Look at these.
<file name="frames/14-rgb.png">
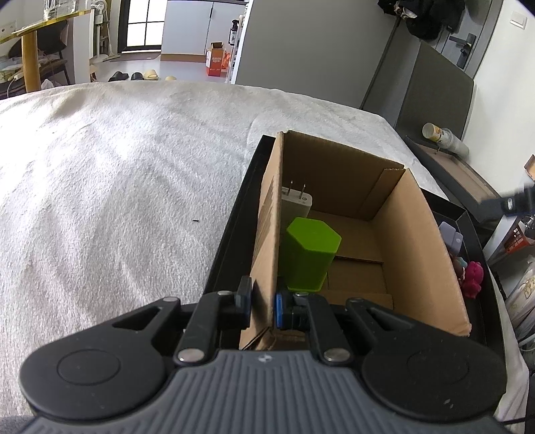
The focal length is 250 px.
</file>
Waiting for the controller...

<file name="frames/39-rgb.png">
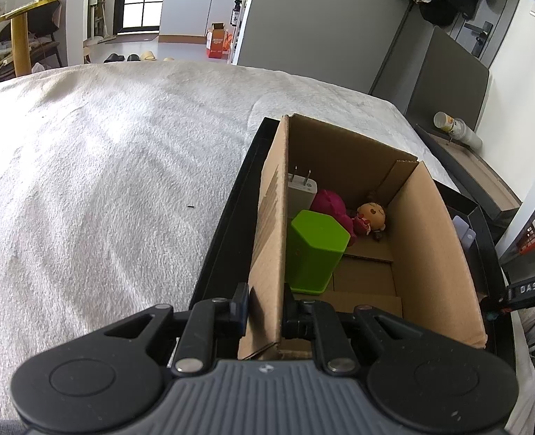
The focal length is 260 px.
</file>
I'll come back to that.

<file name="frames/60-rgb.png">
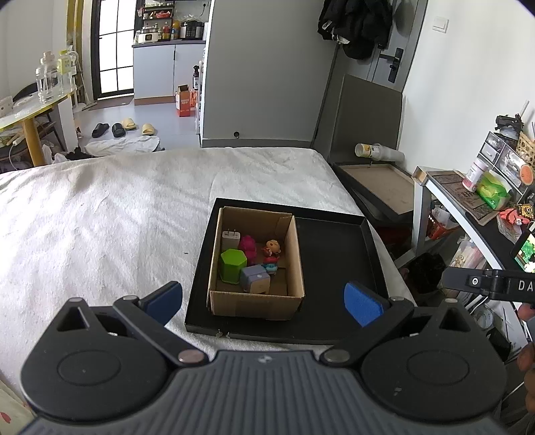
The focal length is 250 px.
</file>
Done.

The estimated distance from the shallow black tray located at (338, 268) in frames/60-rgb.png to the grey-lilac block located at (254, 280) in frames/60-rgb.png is 0.228 m.
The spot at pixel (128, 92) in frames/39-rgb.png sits 0.403 m from the camera.
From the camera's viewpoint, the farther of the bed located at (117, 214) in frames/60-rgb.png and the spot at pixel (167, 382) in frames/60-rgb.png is the bed located at (117, 214) in frames/60-rgb.png.
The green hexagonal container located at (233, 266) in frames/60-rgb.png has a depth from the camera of 0.454 m.
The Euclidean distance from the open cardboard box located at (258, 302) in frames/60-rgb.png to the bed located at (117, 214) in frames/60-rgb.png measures 0.463 m.
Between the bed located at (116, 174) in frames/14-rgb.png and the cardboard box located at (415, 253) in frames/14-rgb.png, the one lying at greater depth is the bed.
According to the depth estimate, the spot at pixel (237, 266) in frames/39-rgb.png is 0.213 m from the camera.
